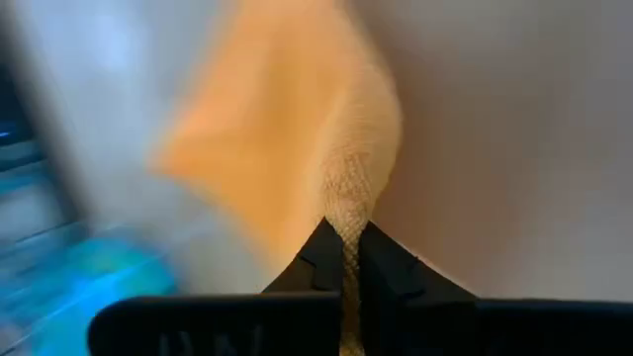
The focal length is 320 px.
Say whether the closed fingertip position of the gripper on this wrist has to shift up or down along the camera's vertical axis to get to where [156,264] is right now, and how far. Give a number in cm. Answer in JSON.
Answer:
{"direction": "down", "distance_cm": 5.8}

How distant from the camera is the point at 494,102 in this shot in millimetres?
110

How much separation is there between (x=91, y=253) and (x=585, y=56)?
0.39 metres

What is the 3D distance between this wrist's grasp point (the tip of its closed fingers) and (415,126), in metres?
0.05

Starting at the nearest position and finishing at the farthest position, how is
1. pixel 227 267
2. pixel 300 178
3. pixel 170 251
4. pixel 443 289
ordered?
pixel 443 289 → pixel 300 178 → pixel 227 267 → pixel 170 251

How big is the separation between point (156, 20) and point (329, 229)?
6.41 inches

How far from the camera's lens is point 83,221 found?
14.23 inches

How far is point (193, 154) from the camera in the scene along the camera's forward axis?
0.20 metres

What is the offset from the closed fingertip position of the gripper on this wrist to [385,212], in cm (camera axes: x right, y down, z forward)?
(2.1, -0.5, 4.1)

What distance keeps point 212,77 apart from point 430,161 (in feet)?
0.40

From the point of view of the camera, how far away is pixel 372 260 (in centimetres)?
7.5

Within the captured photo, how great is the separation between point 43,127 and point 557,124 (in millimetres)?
414

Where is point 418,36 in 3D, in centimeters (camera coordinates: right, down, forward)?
(3.6, -5.2, 11.4)

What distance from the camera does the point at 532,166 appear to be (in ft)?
0.37

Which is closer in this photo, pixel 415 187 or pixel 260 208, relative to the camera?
pixel 415 187

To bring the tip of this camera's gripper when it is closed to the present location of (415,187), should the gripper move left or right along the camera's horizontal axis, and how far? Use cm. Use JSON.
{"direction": "right", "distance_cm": 3.1}

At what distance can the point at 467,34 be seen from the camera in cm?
10.6

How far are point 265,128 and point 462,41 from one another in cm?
9.8

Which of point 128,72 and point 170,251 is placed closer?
point 128,72

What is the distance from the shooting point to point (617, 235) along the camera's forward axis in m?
0.11

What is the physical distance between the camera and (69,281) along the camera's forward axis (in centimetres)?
29.2

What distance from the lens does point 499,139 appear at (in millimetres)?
114

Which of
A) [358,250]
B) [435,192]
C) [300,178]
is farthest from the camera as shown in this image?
[300,178]

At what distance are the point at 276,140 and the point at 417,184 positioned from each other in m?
0.07

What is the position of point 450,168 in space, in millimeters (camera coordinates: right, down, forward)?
(52, -5, 127)

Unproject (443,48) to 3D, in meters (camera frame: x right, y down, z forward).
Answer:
(0.043, -0.046, 0.111)
